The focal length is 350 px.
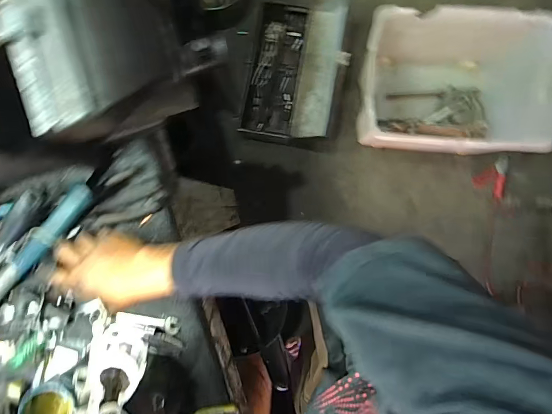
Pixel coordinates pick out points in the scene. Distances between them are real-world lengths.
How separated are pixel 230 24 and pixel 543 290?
1.56 meters

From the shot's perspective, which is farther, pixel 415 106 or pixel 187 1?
pixel 415 106

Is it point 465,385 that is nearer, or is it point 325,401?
point 465,385

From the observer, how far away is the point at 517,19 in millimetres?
1126

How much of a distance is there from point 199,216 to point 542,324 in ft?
4.63

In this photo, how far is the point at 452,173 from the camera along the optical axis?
1430mm

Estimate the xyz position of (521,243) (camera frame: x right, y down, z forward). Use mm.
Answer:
(950, 140, 1417)

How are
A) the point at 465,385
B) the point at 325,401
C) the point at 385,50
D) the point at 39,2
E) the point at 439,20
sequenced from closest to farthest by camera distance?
the point at 465,385, the point at 39,2, the point at 325,401, the point at 439,20, the point at 385,50

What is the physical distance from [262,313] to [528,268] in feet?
3.57

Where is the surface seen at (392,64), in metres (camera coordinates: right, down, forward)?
(0.458, -0.566, 1.386)

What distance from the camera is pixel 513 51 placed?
46.19 inches

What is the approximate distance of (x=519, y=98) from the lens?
120.3 centimetres

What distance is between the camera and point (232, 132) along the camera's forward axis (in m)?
1.35

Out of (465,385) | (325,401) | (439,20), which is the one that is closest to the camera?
(465,385)

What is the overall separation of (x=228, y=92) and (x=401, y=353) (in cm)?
121.5

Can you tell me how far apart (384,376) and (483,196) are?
4.611ft

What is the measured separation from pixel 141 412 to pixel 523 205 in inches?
59.27

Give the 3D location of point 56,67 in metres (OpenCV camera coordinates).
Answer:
(-0.195, -0.124, 0.291)

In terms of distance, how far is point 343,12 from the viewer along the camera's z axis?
110.6 centimetres

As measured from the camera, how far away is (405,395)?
0.22m

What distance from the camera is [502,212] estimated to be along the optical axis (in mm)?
1416

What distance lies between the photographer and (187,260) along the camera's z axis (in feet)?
1.20

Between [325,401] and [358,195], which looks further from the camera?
[358,195]
